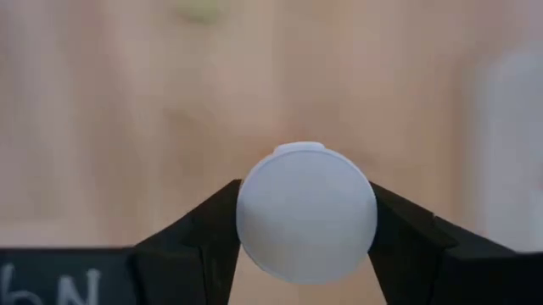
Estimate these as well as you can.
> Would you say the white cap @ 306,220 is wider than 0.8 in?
yes
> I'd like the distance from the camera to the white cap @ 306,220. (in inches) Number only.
3.4
